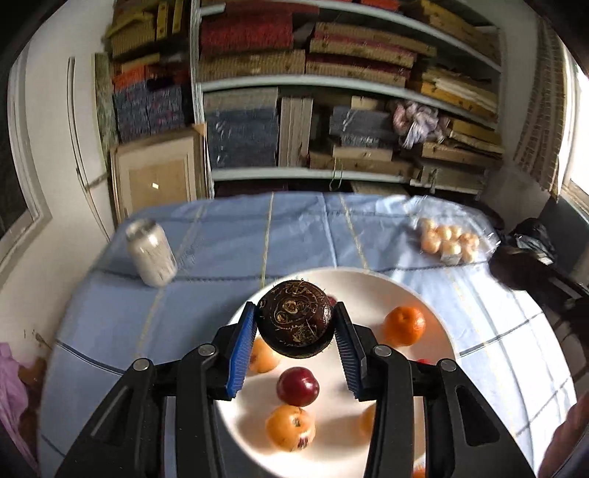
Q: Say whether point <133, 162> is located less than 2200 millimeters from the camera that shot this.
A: Yep.
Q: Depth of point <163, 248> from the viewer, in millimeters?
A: About 285 millimeters.
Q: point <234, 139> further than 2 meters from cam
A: Nope.
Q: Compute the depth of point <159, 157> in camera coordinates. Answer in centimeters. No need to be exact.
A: The camera is 98 centimeters from point <159, 157>.
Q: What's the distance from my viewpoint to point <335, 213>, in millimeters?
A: Looks like 453 millimeters.
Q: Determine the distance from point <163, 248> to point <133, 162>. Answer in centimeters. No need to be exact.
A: 111 centimeters or so.
